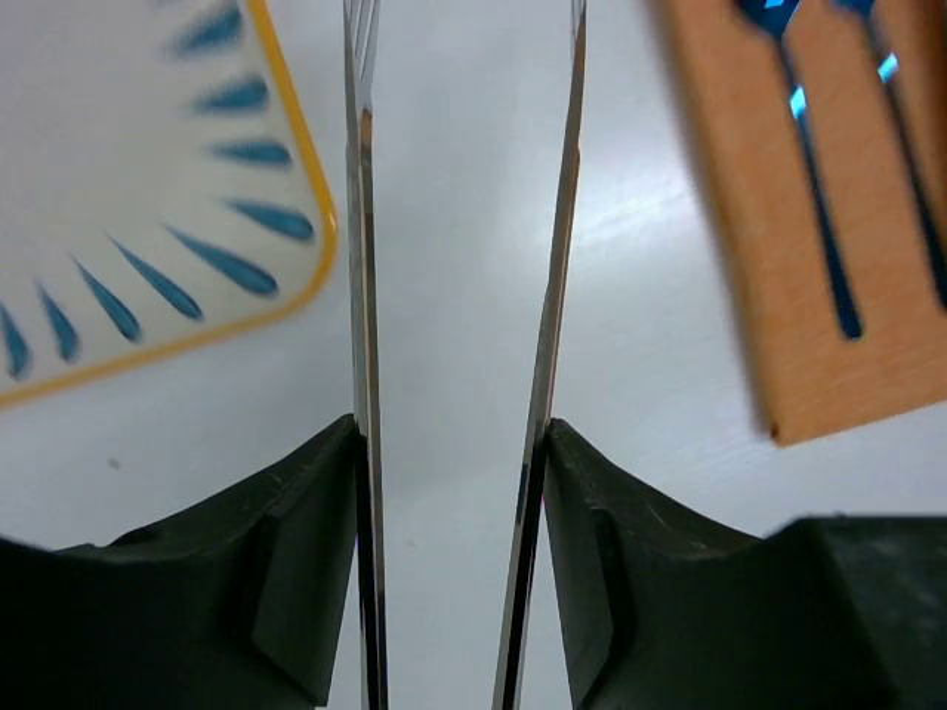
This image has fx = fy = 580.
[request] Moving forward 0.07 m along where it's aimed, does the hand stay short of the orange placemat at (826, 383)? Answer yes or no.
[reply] yes
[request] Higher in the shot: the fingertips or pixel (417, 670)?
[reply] the fingertips
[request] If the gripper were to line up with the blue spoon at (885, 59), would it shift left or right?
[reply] right
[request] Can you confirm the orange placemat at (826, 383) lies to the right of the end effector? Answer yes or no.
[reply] yes
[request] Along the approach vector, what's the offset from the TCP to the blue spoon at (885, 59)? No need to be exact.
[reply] 20 cm
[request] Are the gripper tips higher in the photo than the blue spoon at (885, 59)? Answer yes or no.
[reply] no
